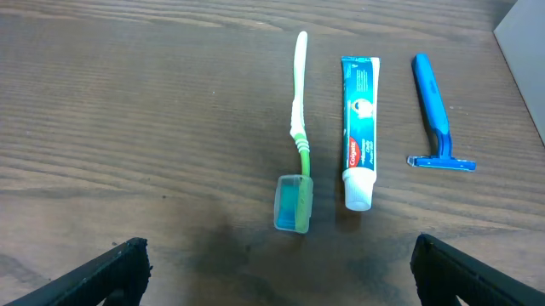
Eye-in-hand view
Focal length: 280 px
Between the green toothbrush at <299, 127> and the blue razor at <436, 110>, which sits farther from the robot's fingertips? blue razor
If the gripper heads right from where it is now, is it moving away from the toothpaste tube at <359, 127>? No.
